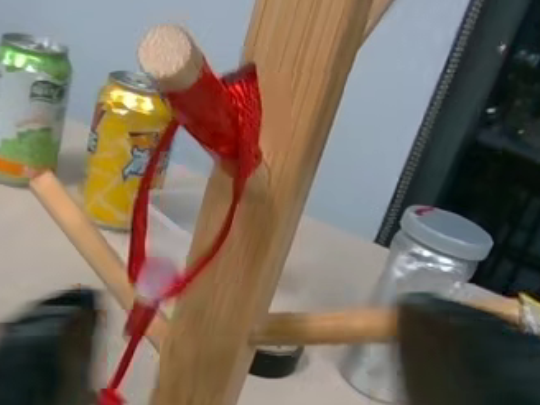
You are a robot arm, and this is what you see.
How far is the point at (x=209, y=316) from where the picture was taken? Tell me briefly.
Around 15.6 cm.
what depth is the point at (x=285, y=234) at
Tell me briefly.
About 14.9 cm.
How far does the point at (x=399, y=188) sit from the point at (x=145, y=48)? Answer in a sentence.
I'd say 71.6 cm.
Can you tell how far the point at (x=277, y=371) is from the camera? Answer in a sentence.
I'd estimate 39.1 cm.
what depth is the point at (x=308, y=66) at
Tell me briefly.
Roughly 13.8 cm.
From the viewpoint of this shot, is the point at (x=13, y=46) under 100 cm away? Write 1 for yes and 0 for no.
1
